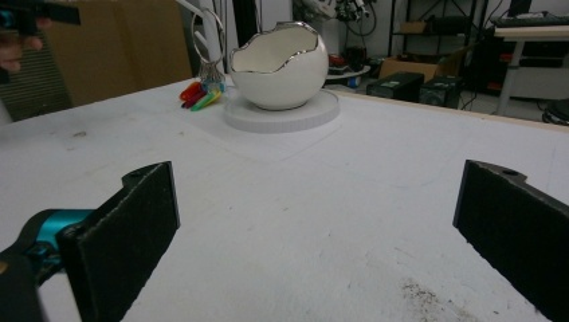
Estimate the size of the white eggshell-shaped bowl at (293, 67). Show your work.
True size ≈ 12.0 cm
Edges: (239, 89), (324, 47)
Size in pixels = √((324 − 239)² + (89 − 47)²) = 95 px
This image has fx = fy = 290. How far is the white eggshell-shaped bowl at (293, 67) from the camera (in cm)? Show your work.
Depth = focal length × true size / size in pixels = 290 × 12.0 / 95 = 36.6 cm
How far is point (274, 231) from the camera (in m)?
0.204
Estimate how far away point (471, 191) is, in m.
0.089
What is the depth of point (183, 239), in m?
0.204
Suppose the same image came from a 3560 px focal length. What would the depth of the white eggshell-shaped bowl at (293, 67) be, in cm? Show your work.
Depth = focal length × true size / size in pixels = 3560 × 12.0 / 95 = 449.7 cm
